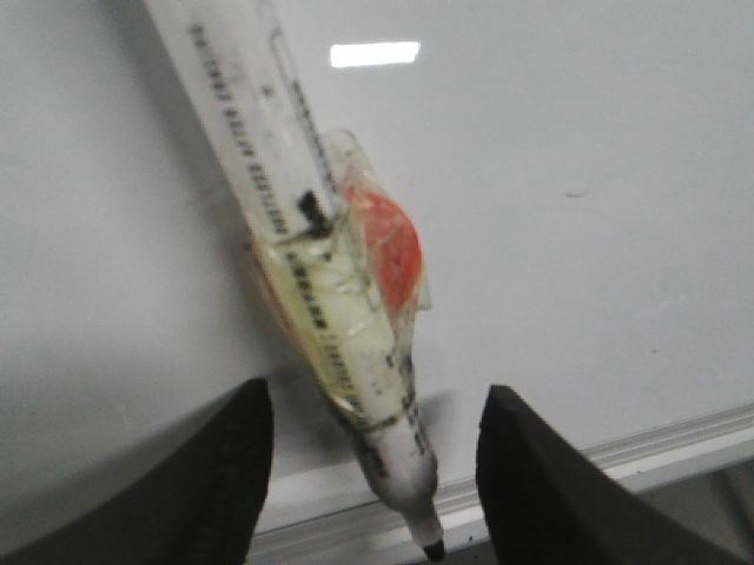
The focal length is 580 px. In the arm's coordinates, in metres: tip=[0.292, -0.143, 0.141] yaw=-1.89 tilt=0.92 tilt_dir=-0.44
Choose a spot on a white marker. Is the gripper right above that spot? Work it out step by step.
White marker: at (343, 330)
Where the gripper would land: (375, 424)
Gap right in the picture ≈ -0.012 m
Gap up in the picture ≈ 0.005 m
Picture right, in the arm's axes = (cos(yaw), sin(yaw)) = (cos(-1.89), sin(-1.89)) = (-0.314, -0.949)
Picture up, in the arm's axes = (-sin(yaw), cos(yaw)) = (0.949, -0.314)
Move = gap right × picture right + gap up × picture up = -0.012 × (-0.314, -0.949) + 0.005 × (0.949, -0.314) = (0.009, 0.010) m
New position = tip + move = (0.292, -0.143) + (0.009, 0.010) = (0.301, -0.133) m
Distance to move = √(0.009² + 0.010²) = 0.013 m
Lined up (within 0.02 m)? 0.013 < 0.02, so yes
